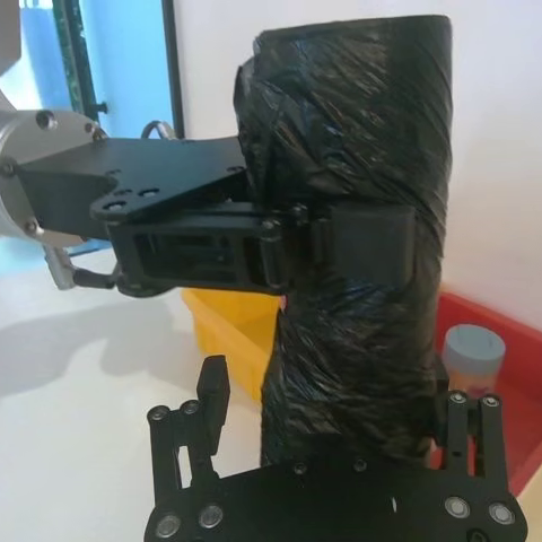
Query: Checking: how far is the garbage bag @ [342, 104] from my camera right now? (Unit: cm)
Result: 10.0 centimeters
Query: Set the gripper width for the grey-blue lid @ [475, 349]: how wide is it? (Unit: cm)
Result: 4.7 centimeters
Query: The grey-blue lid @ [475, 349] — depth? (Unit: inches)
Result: 14.4 inches
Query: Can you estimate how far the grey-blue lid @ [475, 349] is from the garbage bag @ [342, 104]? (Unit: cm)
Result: 31.4 centimeters
